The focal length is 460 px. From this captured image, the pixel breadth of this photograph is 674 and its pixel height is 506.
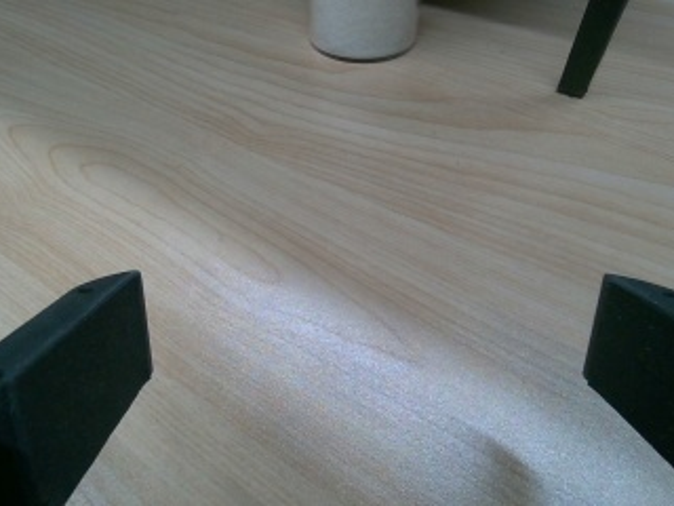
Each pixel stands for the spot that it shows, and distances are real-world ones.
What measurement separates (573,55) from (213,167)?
161mm

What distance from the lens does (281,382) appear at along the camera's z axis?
124mm

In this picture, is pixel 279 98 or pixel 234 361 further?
pixel 279 98

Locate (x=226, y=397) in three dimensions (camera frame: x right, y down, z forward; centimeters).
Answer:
(-2.9, 3.8, 12.1)

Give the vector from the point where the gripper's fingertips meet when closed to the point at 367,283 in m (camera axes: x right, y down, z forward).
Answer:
(0.003, 0.003, 0.032)

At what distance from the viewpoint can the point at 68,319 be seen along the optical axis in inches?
2.64

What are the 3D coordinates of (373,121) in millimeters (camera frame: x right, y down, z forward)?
(16, -57, 199)

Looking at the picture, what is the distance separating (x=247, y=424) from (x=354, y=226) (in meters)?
0.075

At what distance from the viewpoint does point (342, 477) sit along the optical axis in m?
0.109

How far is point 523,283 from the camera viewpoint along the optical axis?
14.5cm

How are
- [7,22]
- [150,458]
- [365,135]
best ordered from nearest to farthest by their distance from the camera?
[150,458], [365,135], [7,22]

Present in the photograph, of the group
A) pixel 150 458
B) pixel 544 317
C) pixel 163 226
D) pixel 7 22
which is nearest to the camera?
pixel 150 458

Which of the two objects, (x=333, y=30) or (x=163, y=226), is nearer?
(x=163, y=226)

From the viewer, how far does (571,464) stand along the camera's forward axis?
4.37 inches

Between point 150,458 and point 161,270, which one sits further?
point 161,270

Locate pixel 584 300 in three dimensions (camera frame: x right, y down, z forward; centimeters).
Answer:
(7.6, 1.4, 14.1)

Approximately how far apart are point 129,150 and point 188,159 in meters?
0.026

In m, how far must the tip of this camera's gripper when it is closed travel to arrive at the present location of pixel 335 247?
0.043

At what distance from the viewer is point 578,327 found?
135 mm

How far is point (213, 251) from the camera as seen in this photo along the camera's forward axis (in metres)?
0.153

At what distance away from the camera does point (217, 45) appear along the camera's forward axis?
24.2cm

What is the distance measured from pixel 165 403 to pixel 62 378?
6.2 cm

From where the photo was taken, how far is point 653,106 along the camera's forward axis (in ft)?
0.678

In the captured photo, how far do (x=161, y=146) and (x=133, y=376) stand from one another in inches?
5.15

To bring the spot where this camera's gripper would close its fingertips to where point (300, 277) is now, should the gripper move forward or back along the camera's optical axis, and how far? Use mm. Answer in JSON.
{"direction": "forward", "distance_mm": 34}

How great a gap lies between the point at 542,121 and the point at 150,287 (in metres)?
0.172

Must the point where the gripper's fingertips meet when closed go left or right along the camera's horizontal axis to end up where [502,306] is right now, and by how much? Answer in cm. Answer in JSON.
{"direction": "right", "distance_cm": 4.4}
